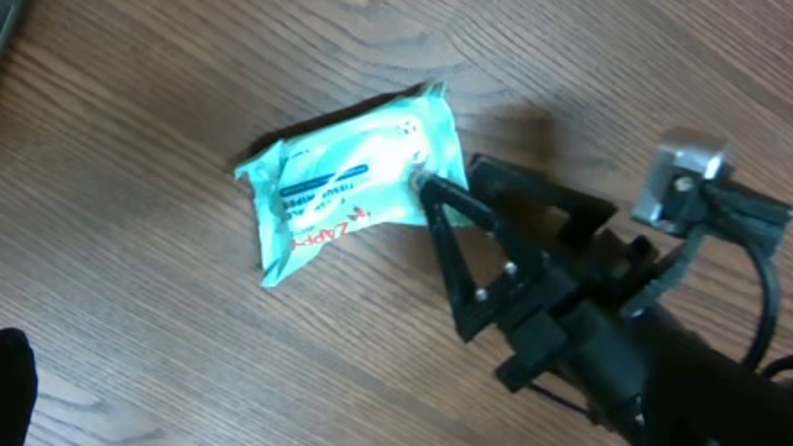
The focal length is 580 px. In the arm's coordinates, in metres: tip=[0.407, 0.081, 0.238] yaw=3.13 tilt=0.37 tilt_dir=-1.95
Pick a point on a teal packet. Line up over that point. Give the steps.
Teal packet: at (332, 176)
Spot straight below the gripper: (269, 169)
Offset right in the picture ≈ 0.033 m
Offset up in the picture ≈ -0.003 m
Picture right, in the arm's axes = (cos(yaw), sin(yaw)) = (cos(3.13), sin(3.13)) = (-1.000, 0.012)
Picture up, in the arm's axes = (-sin(yaw), cos(yaw)) = (-0.012, -1.000)
Move = offset right × picture right + offset up × picture up = 0.033 × (-1.000, 0.012) + (-0.003) × (-0.012, -1.000) = (-0.033, 0.003) m
Target = tip + move = (0.407, 0.081) + (-0.033, 0.003) = (0.374, 0.084) m
Distance to move = √((-0.033)² + 0.003²) = 0.033 m
Lined up already (within 0.02 m)? 0.033 ≥ 0.02, so no
